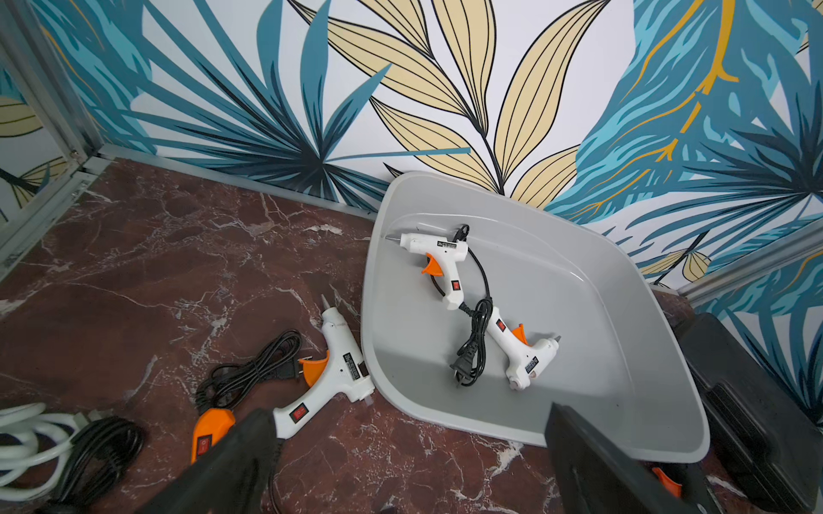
<question>What is the depth gap between the gripper fingertips and the small white glue gun near x=444, y=252, along the approach direction only?
Options: 12.6 inches | 5.8 inches | 8.5 inches</question>
<answer>12.6 inches</answer>
<question>Is the gripper pointing at the small white glue gun near x=444, y=252 tightly enough, meaning within 2 inches?
Options: No | Yes</question>
<answer>No</answer>
